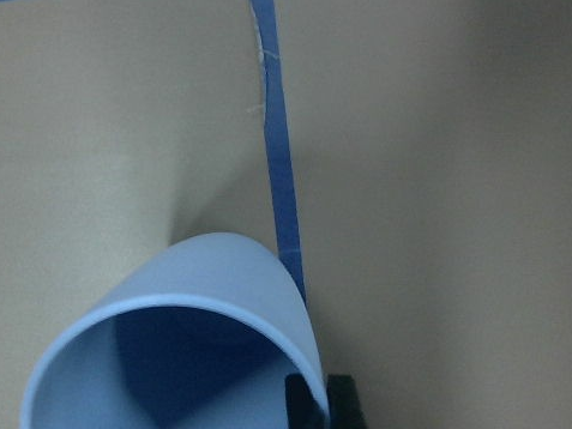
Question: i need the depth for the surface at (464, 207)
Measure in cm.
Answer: The estimated depth of the surface at (464, 207) from the camera is 22.6 cm.

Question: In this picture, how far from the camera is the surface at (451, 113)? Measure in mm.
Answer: The surface at (451, 113) has a depth from the camera of 218 mm.

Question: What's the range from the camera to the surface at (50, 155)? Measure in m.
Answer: The surface at (50, 155) lies at roughly 0.230 m from the camera.

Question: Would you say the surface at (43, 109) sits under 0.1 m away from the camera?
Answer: No

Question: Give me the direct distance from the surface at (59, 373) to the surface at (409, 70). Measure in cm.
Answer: The vector from the surface at (59, 373) to the surface at (409, 70) has a length of 16.2 cm.

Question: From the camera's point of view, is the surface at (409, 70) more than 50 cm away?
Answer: No

